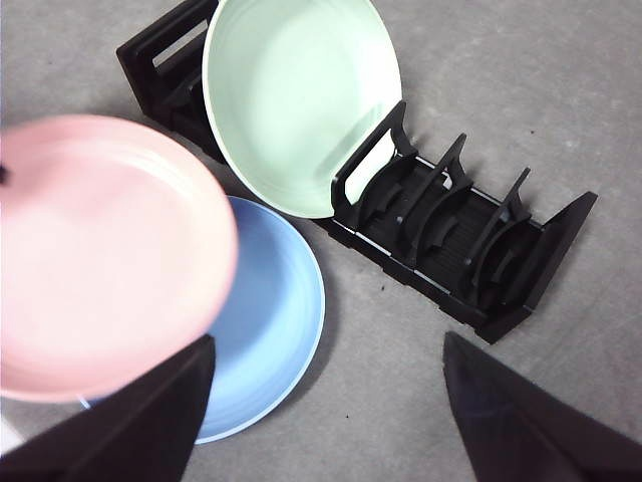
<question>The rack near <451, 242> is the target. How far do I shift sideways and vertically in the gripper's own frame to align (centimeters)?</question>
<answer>10.9 centimeters right / 7.5 centimeters down</answer>
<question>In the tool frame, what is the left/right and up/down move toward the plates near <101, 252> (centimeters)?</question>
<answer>16.2 centimeters left / 5.4 centimeters down</answer>
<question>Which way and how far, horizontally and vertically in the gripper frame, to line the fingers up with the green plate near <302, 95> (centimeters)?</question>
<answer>2.3 centimeters left / 4.7 centimeters up</answer>
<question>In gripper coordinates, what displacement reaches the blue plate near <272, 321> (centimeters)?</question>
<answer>4.6 centimeters left / 12.1 centimeters down / 21.1 centimeters forward</answer>
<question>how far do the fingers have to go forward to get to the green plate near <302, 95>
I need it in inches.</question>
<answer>11.7 inches</answer>
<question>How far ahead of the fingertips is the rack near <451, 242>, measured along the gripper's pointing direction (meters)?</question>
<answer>0.268 meters</answer>
